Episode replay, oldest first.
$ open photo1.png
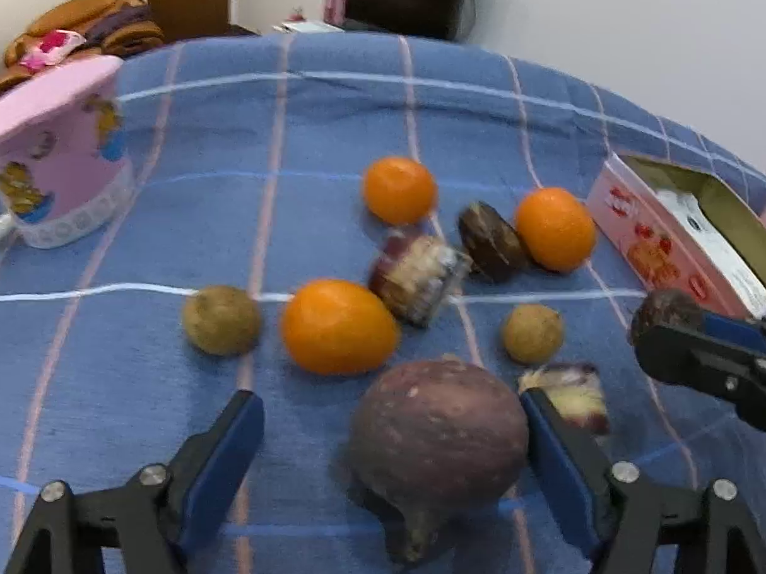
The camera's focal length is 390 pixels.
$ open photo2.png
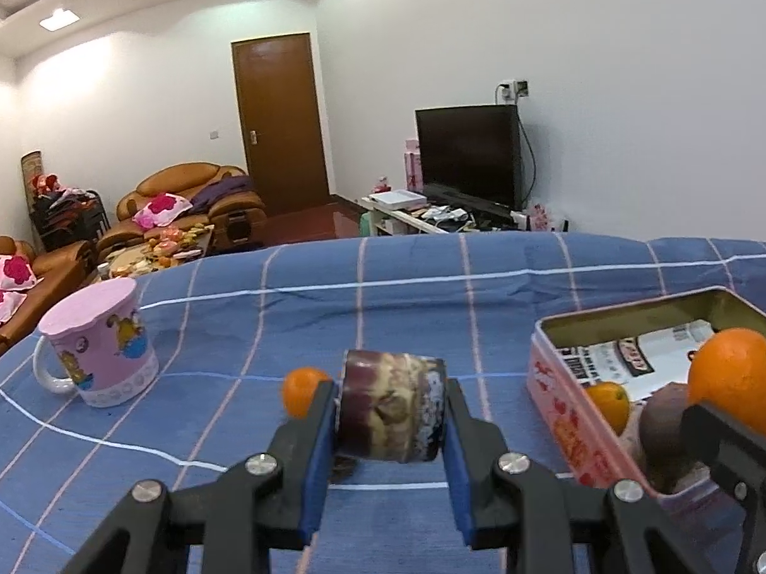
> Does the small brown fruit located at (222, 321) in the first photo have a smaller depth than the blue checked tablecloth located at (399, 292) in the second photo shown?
yes
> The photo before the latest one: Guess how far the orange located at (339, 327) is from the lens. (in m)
0.122 m
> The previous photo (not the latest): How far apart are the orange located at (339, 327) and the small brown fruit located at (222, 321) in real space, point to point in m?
0.042 m
